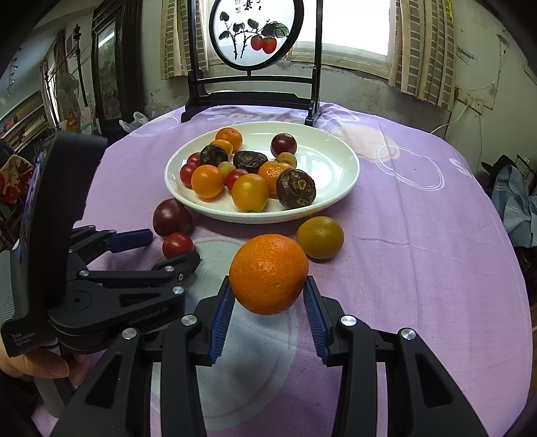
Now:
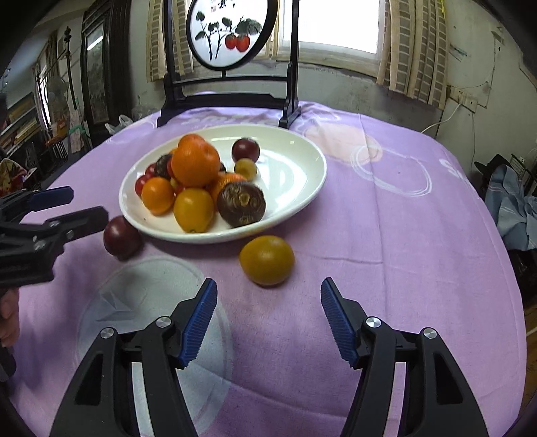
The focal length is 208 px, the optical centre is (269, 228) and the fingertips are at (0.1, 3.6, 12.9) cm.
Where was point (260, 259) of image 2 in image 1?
[318, 235]
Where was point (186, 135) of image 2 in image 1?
[223, 129]
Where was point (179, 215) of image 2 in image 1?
[238, 197]
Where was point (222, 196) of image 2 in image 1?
[280, 181]
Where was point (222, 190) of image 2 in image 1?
[280, 176]
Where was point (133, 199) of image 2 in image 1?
[179, 185]
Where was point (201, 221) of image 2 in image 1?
[259, 203]
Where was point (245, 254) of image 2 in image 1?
[304, 231]
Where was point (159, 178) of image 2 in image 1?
[208, 165]
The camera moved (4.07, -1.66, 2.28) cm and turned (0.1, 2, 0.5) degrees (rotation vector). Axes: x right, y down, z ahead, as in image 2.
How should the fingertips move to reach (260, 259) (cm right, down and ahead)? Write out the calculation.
Match in image 1: (318, 235)
Lens distortion: small
Without the rotation = (318, 235) rotated by (-0.1, -2, -0.5) degrees = (310, 235)
Parallax in x = 310 − 260 = 50 px
Pixels from centre = 310 − 269 = 41 px
Depth = (focal length × move right − pixels from centre × move ahead) ÷ parallax = (208 × 4.07 − 41 × 2.28) ÷ 50 = (846.56 − 93.48) ÷ 50 = 753.08 ÷ 50 = 15.1 cm
Right of the camera = (x − centre x) × depth ÷ focal length = (260 − 269) × 15.1 ÷ 208 = -0.7 cm
Down from the camera = (y − centre y) × depth ÷ focal length = (259 − 228) × 15.1 ÷ 208 = 2.3 cm
Offset = (right, down, depth) − fingertips = (-0.7, 2.3, 15.1) − (0.1, 3.6, 12.9) = (-0.8, -1.3, 2.2) cm
Would closing now pinch that exact spot? no
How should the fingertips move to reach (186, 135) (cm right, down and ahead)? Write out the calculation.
Match in image 1: (223, 129)
Lens distortion: too large to triangulate
Estimated depth ≈ 27.3 cm
Right of the camera ≈ -12.5 cm
Down from the camera ≈ -14.0 cm
Offset = (right, down, depth) − fingertips = (-12.5, -14.0, 27.3) − (0.1, 3.6, 12.9) = (-12.6, -17.6, 14.4) cm
Would closing now pinch that exact spot? no
